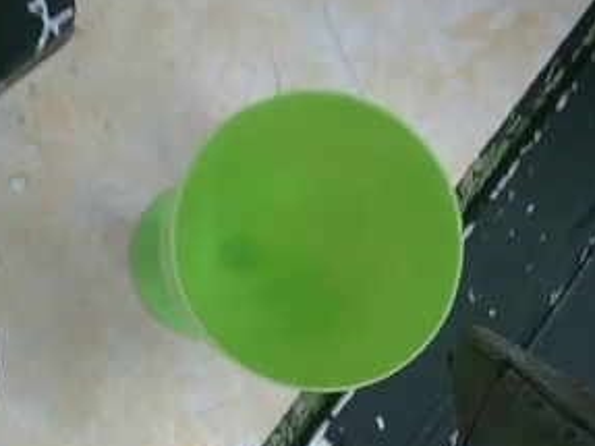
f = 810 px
Q: Q: distance between the surface at (253, 401) and the surface at (222, 48) (centimetres)?
A: Straight line: 16.9 cm.
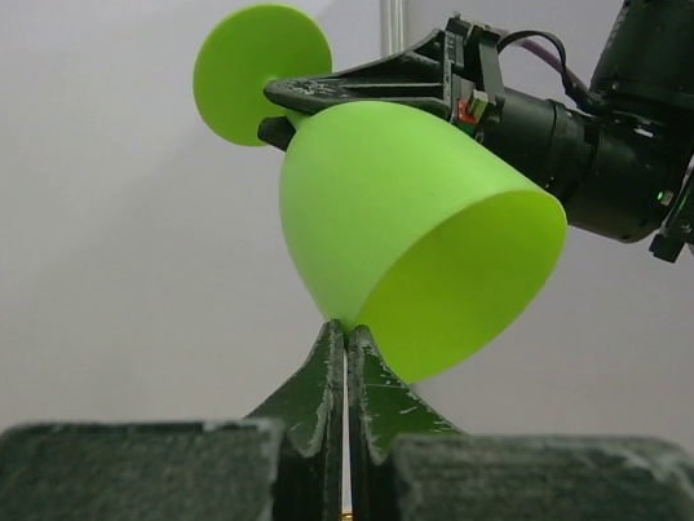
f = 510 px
Q: Q: distance between the surface at (601, 104) and the surface at (645, 286) (centimetres)?
A: Straight line: 46.2 cm.
